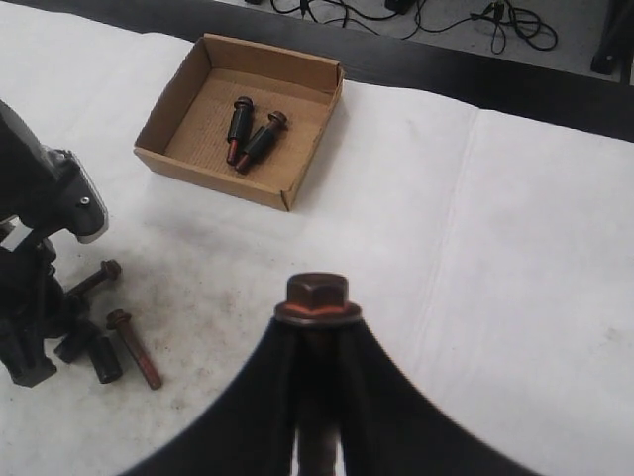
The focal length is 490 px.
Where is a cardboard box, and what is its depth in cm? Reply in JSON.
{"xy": [213, 178], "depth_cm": 44.3}
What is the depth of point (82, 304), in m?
0.421
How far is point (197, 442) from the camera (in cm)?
6.7
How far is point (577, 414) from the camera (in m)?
0.362
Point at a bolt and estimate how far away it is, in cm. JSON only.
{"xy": [317, 298], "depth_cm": 11.2}
